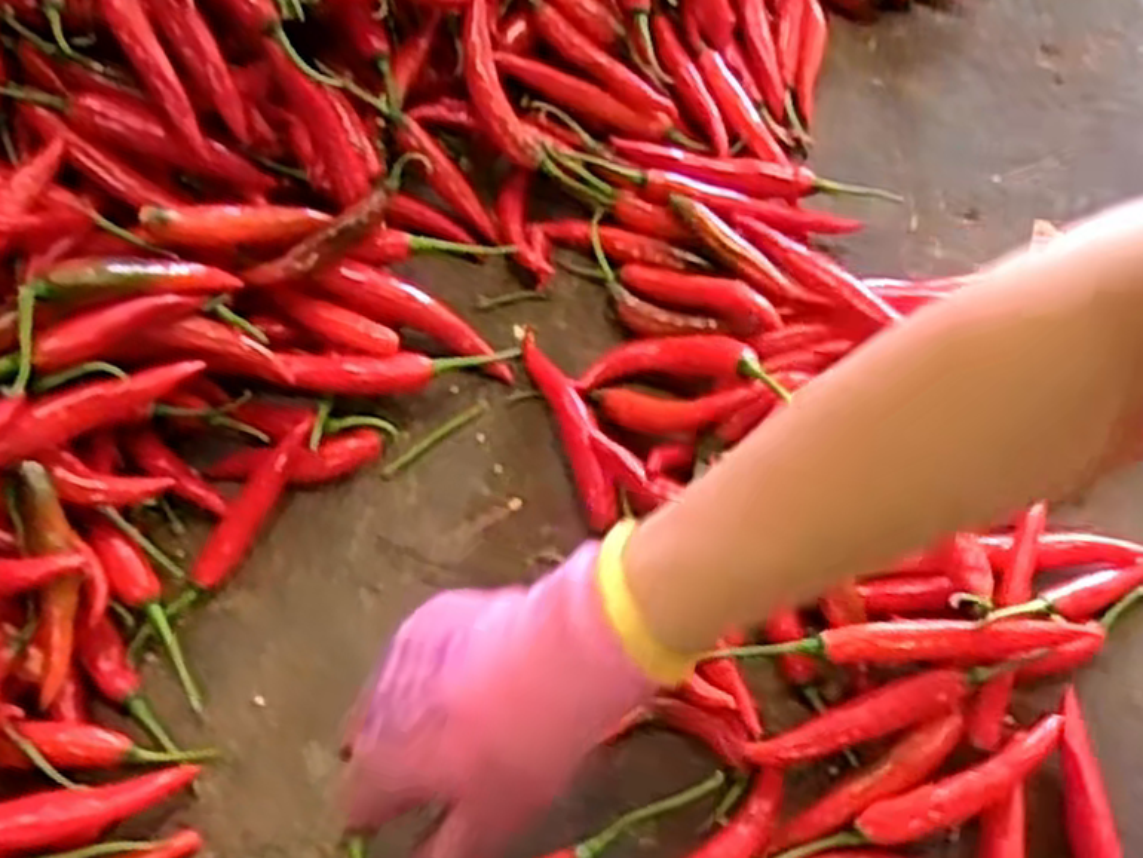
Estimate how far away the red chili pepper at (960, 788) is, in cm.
49.4
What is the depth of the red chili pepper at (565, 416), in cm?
57.2
